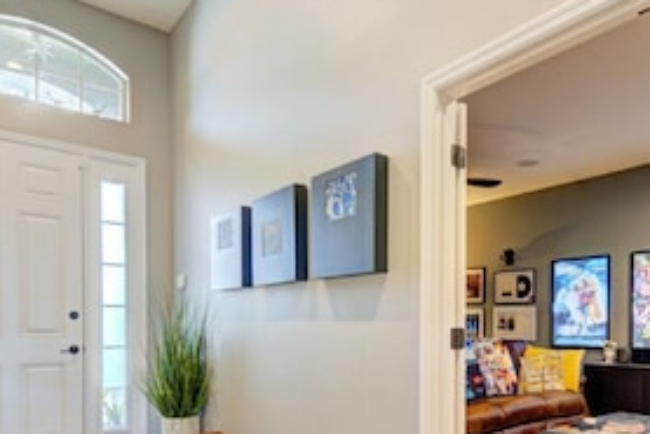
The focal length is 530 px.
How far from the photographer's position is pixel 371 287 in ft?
7.42

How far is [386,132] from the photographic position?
90.3 inches

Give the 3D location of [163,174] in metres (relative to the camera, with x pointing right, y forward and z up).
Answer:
(-1.24, 4.60, 0.26)

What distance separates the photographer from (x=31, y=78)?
4.30 meters

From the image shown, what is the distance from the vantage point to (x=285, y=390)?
9.28 ft

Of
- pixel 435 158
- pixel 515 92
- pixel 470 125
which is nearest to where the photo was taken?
pixel 435 158

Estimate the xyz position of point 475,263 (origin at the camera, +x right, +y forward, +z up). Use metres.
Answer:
(1.99, 6.70, -0.65)

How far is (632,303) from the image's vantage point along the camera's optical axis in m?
4.80

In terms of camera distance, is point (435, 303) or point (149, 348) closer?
point (435, 303)

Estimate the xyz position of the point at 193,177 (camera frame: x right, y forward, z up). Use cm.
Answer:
(-92, 421, 23)

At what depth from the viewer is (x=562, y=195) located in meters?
5.72

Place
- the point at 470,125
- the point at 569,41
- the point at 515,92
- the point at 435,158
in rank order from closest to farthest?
the point at 569,41
the point at 435,158
the point at 515,92
the point at 470,125

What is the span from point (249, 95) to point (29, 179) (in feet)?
5.80

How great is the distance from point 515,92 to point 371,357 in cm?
214

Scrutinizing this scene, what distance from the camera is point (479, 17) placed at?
194 cm

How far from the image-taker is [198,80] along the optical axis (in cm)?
419

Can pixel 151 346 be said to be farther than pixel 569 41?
Yes

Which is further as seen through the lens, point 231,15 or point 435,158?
point 231,15

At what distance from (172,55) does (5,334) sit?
244cm

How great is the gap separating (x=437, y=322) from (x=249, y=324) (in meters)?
1.63

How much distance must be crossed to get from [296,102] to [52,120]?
7.12 feet

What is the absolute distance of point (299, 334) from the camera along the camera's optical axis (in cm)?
276

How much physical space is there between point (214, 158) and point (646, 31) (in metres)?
2.68
